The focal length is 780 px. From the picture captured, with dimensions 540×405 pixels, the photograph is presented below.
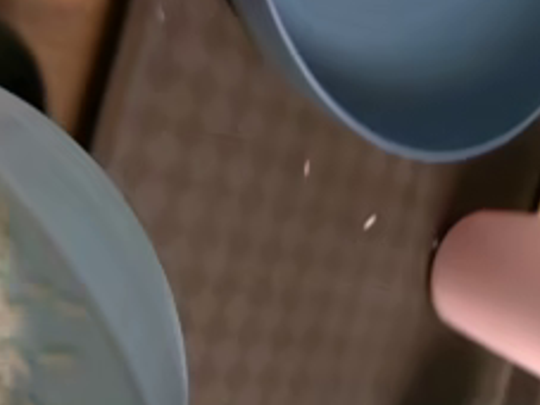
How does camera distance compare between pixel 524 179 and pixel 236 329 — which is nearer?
pixel 236 329

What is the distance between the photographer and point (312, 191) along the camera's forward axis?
32.3 cm

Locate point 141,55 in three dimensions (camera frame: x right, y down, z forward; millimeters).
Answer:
(-44, -50, 260)

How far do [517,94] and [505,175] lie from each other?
80 mm

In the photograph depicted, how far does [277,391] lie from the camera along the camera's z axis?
1.081ft

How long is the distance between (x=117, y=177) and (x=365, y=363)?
0.160m

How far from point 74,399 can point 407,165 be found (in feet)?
0.858

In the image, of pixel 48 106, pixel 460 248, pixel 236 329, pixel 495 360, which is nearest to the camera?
pixel 48 106

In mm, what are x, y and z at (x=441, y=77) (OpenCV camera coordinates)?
(70, -52, 334)

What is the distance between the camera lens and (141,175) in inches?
10.57

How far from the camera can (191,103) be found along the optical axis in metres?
0.277

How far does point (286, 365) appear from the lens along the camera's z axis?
330 mm

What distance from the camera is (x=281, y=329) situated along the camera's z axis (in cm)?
32.4

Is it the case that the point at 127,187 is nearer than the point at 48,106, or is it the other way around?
the point at 48,106

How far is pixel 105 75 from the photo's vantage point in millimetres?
254

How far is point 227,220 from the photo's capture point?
297 millimetres

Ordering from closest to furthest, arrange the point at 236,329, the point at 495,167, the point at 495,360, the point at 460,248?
the point at 236,329, the point at 460,248, the point at 495,167, the point at 495,360

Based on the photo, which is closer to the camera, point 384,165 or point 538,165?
point 384,165

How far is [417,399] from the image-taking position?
0.391 meters

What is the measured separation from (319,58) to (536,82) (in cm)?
9.6

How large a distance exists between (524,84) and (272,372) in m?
0.158

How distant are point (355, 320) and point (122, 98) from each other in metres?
0.155

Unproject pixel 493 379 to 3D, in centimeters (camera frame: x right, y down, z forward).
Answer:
(11.6, 9.3, 42.9)
